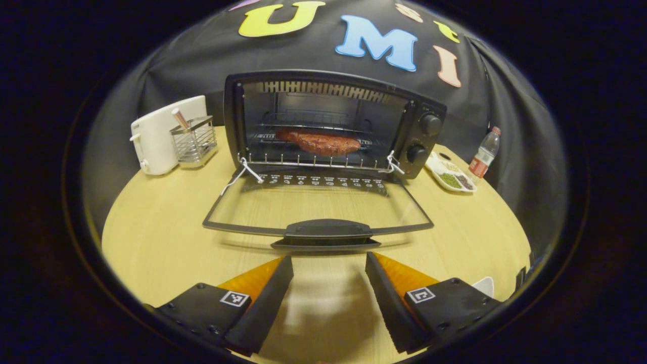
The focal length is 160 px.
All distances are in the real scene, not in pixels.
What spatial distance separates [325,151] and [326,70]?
476 mm

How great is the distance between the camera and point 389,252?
183mm

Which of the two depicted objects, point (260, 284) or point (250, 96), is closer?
point (260, 284)

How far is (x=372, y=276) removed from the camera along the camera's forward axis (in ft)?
0.376

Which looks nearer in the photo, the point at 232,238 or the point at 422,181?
the point at 232,238

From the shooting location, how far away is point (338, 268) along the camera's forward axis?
161mm

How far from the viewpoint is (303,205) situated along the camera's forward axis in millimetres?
241

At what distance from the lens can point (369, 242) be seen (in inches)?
6.59

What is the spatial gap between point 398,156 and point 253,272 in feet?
0.933

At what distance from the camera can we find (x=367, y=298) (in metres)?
0.127

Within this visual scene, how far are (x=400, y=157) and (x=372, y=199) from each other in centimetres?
9.9

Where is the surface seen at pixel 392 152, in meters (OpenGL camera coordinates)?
(0.121, 0.064, -0.264)

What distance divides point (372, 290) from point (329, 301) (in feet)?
0.160

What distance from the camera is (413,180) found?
33.6 centimetres

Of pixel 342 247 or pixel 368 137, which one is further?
pixel 368 137

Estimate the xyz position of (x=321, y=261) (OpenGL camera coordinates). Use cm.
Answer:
(-0.3, -10.1, -16.7)

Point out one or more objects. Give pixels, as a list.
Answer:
- black countertop electric oven [333,124]
- long black handle bar [327,230]
- round pale wooden desk [151,223]

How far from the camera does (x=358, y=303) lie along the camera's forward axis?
0.121 meters
